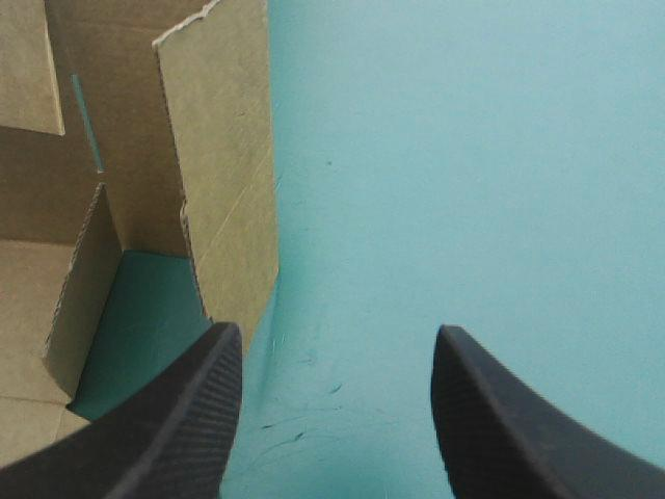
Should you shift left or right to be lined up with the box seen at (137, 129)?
Left
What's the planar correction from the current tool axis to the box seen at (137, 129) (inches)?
Left: 3.9 in / up: 1.0 in
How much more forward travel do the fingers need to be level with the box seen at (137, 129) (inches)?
6.2 in
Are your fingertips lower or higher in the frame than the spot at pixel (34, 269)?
Lower
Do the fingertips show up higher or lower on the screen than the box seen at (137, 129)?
Lower
